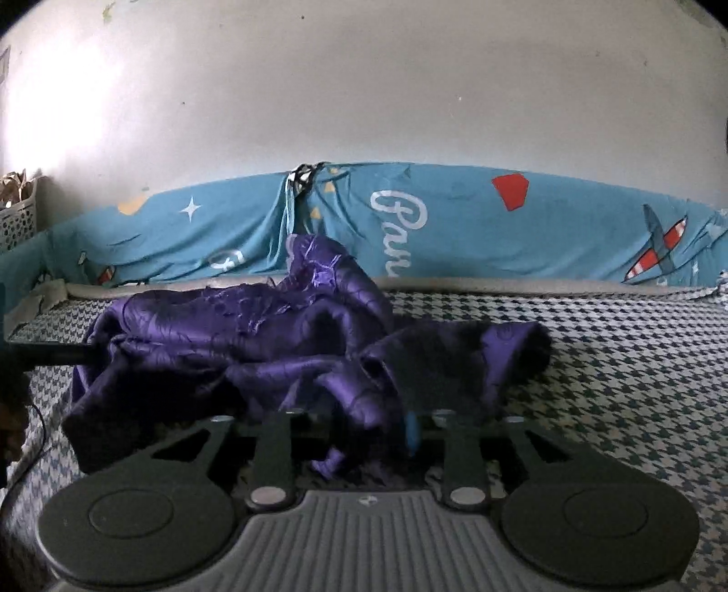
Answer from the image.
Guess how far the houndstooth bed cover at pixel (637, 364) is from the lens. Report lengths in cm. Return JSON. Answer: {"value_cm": 29.5}
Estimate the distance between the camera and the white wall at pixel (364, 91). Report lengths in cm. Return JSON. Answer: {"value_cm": 48.1}
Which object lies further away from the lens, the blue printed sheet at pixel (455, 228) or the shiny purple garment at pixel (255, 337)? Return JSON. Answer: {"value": "blue printed sheet"}
